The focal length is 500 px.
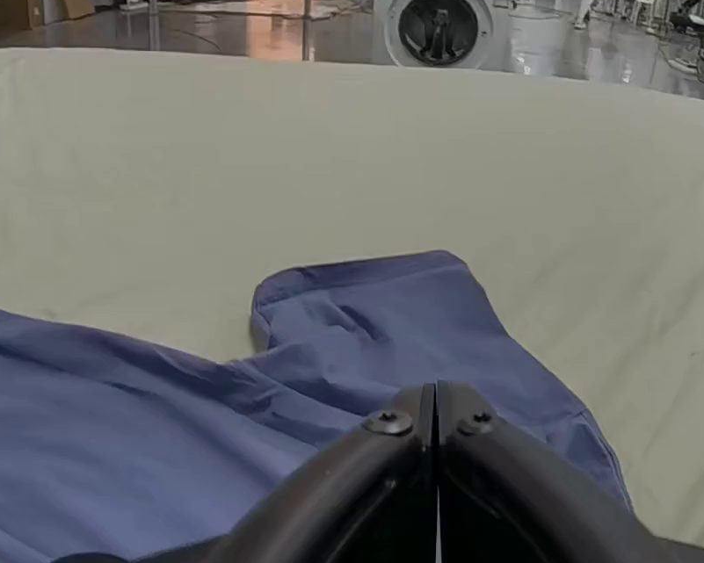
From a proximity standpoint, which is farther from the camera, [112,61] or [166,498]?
[112,61]

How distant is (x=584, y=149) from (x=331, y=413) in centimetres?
52.9

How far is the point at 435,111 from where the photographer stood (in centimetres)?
72.3

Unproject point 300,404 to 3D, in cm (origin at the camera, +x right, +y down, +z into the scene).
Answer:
(-3.1, 7.2, 28.8)

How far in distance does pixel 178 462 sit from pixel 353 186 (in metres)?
0.339

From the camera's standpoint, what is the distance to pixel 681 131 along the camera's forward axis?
70.0cm

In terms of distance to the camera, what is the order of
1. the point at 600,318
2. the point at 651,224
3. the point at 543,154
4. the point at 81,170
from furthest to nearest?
the point at 543,154
the point at 81,170
the point at 651,224
the point at 600,318

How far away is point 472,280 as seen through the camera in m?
0.382

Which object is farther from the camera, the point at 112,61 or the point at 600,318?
the point at 112,61

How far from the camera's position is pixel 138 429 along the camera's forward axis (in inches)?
11.29

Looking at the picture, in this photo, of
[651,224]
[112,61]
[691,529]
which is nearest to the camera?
[691,529]

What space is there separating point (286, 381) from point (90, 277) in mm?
214

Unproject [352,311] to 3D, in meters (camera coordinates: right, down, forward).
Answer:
(0.000, 0.022, 0.366)

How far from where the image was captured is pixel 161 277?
0.400 metres

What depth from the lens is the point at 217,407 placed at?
29.9 centimetres

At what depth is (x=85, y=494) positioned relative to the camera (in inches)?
9.75

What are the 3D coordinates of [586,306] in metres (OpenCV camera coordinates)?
(0.184, 0.026, 0.368)

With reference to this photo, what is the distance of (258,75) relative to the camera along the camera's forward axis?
2.803 feet

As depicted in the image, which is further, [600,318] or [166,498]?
[600,318]

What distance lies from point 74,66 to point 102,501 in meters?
0.957

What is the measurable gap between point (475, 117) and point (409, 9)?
149.3 centimetres

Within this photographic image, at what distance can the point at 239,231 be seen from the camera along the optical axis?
1.492 ft

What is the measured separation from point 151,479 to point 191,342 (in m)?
0.110
